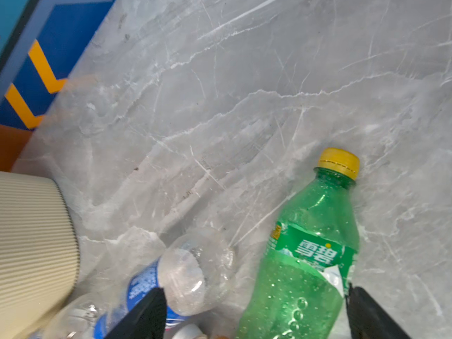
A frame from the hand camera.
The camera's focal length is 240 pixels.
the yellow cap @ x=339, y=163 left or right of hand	Right.
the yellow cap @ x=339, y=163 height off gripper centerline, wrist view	0.3 inches up.
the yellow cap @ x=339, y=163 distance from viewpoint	7.0 inches.
